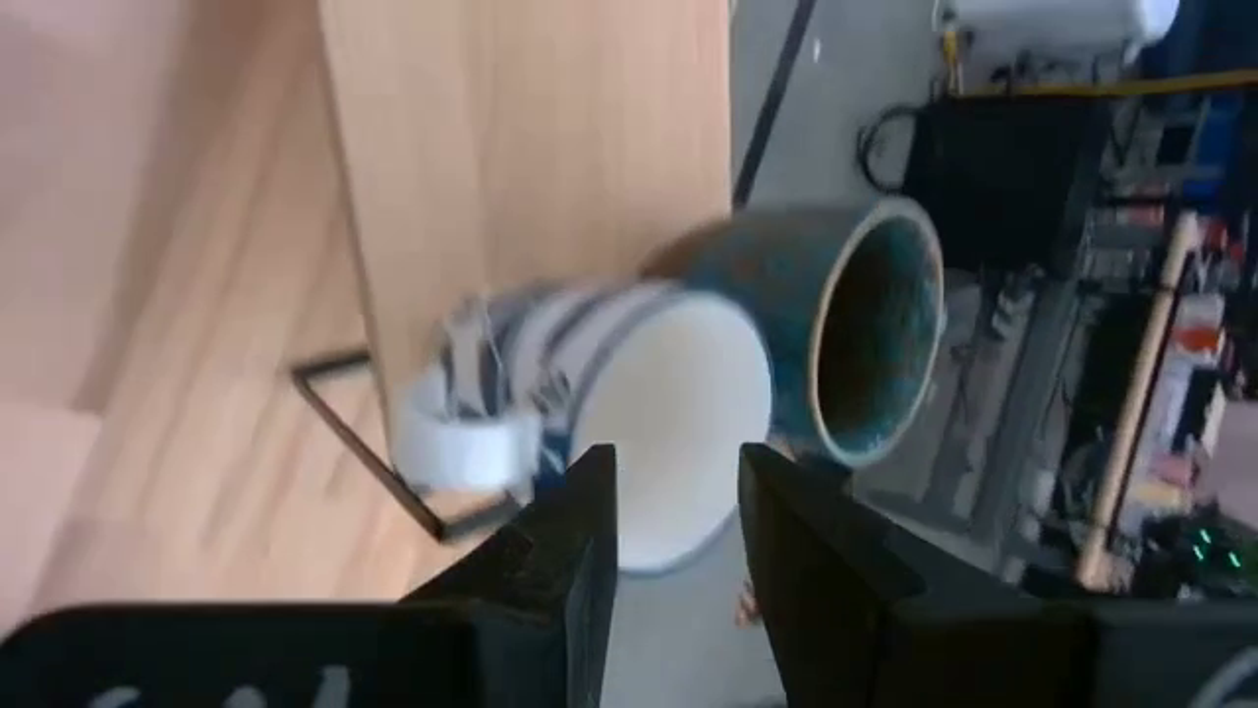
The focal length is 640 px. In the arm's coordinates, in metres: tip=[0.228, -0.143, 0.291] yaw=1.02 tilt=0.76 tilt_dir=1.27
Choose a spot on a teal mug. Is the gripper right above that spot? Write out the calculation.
Teal mug: pixel (865, 325)
Where the gripper would land: (247, 312)
Offset right in the picture ≈ 0.179 m
Offset up in the picture ≈ 0.003 m
Picture right, in the arm's axes = (cos(yaw), sin(yaw)) = (cos(1.02), sin(1.02)) = (0.523, 0.852)
Picture up, in the arm's axes = (-sin(yaw), cos(yaw)) = (-0.852, 0.523)
Move = offset right · picture right + offset up · picture up = 0.179 · (0.523, 0.852) + 0.003 · (-0.852, 0.523) = (0.091, 0.154) m
Target = tip + move = (0.228, -0.143) + (0.091, 0.154) = (0.319, 0.011) m
Length of the move = √(0.091² + 0.154²) = 0.179 m
Lined up (within 0.02 m)? 0.179 ≥ 0.02, so no
